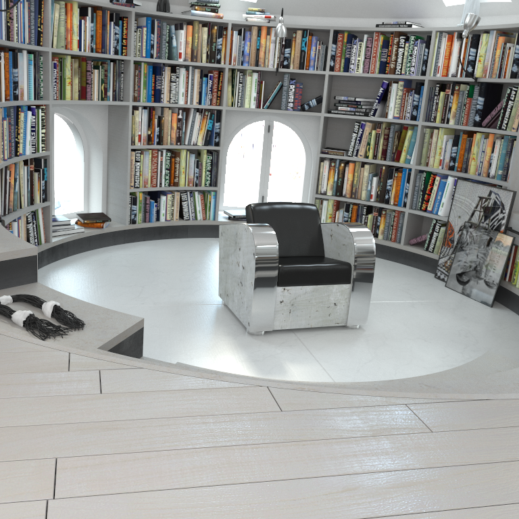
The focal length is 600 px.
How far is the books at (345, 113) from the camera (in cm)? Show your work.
Edges: (328, 111), (368, 114)
Physical size ≈ 38.6 cm
Apparent size = sqrt((368 - 328)^2 + (114 - 111)^2) = 40 px
Distance from the camera = focal length * physical size / apparent size = 600 * 38.6 / 40 = 579.0 cm
